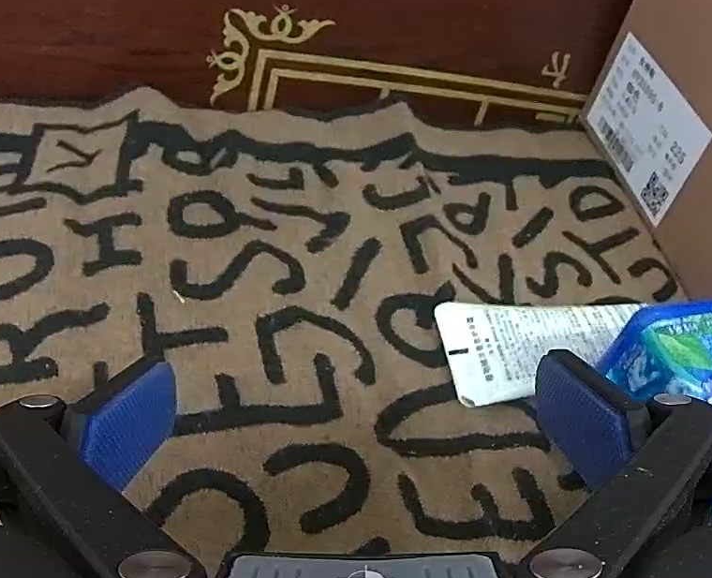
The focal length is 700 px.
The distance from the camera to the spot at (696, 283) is 27.1 centimetres.
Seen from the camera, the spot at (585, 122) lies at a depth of 34.3 centimetres.
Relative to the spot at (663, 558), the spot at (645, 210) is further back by 23.6 centimetres.
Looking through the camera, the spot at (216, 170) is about 25.0 centimetres away.
